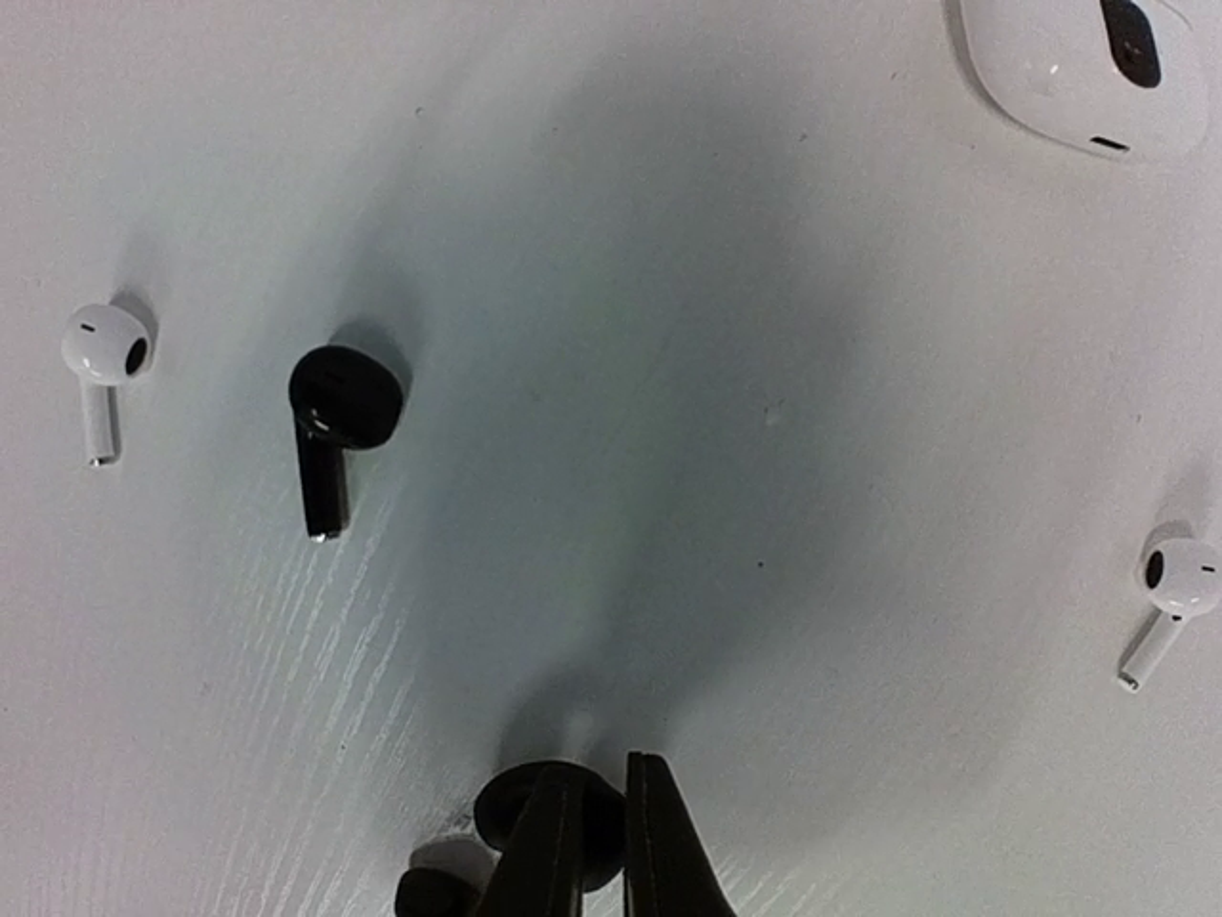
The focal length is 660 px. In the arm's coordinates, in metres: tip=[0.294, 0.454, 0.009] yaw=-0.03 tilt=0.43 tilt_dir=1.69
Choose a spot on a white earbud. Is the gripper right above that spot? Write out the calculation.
White earbud: at (107, 342)
Going straight down, the gripper lands at: (597, 763)
Gap right in the image ≈ -0.089 m
Gap up in the image ≈ 0.074 m
Image right, in the arm's axes = (cos(yaw), sin(yaw)) = (cos(-0.03), sin(-0.03)) = (1.000, -0.030)
Image up, in the arm's axes = (-sin(yaw), cos(yaw)) = (0.030, 1.000)
Move = gap right × image right + gap up × image up = -0.089 × (1.000, -0.030) + 0.074 × (0.030, 1.000) = (-0.087, 0.077) m
New position = tip + move = (0.294, 0.454) + (-0.087, 0.077) = (0.207, 0.531) m
Distance to move = √((-0.087)² + 0.077²) = 0.116 m
Lined up (within 0.02 m)? 0.116 ≥ 0.02, so no
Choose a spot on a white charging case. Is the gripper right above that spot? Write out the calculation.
White charging case: at (1066, 67)
Going straight down, the gripper lands at: (597, 763)
Gap right in the image ≈ 0.081 m
Gap up in the image ≈ 0.116 m
Image right, in the arm's axes = (cos(yaw), sin(yaw)) = (cos(-0.03), sin(-0.03)) = (1.000, -0.030)
Image up, in the arm's axes = (-sin(yaw), cos(yaw)) = (0.030, 1.000)
Move = gap right × image right + gap up × image up = 0.081 × (1.000, -0.030) + 0.116 × (0.030, 1.000) = (0.084, 0.114) m
New position = tip + move = (0.294, 0.454) + (0.084, 0.114) = (0.378, 0.568) m
Distance to move = √(0.084² + 0.114²) = 0.142 m
Lined up (within 0.02 m)? 0.142 ≥ 0.02, so no
